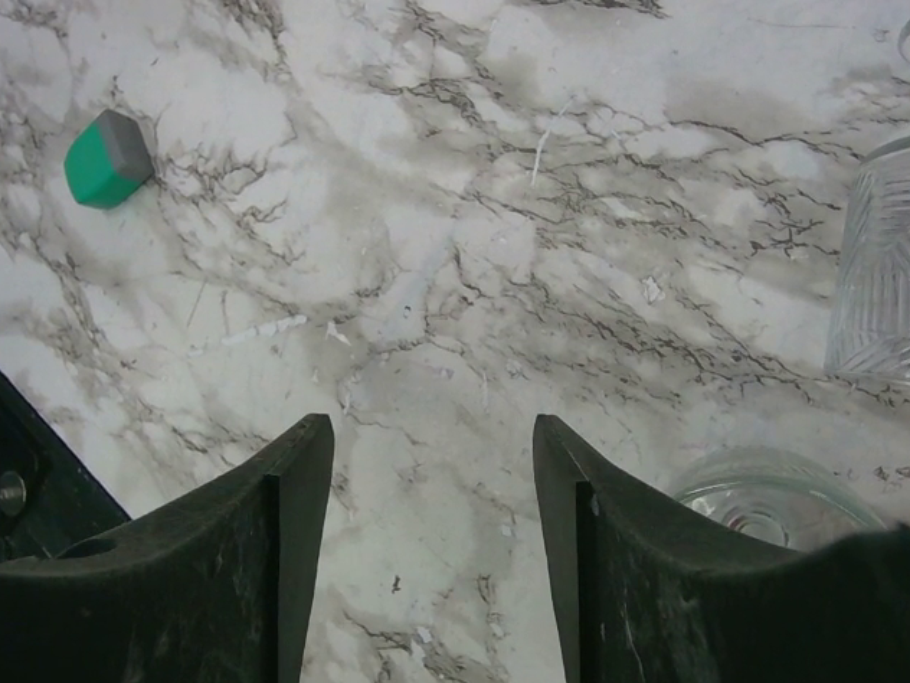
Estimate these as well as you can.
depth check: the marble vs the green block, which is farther The green block.
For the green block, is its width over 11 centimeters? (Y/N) N.
